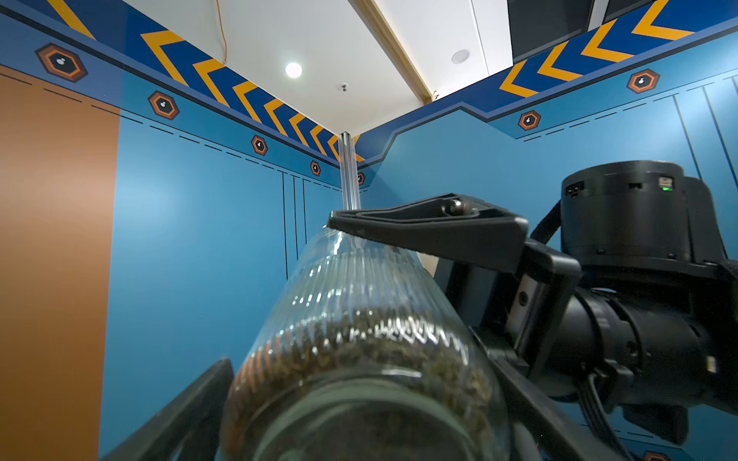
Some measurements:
Q1. Compute the norm of the vector from point column 189, row 183 to point column 303, row 32. Give it in millimetres.
A1. 1748 mm

Q2. Quick one: depth of point column 321, row 173 in millimetres?
A2. 799 mm

Q3. quick q: point column 215, row 288 farther from cam than point column 410, row 359? True or false?
A3. true

Q4. What is the distance between the camera and point column 251, row 95 in millimetres?
A4. 621 mm

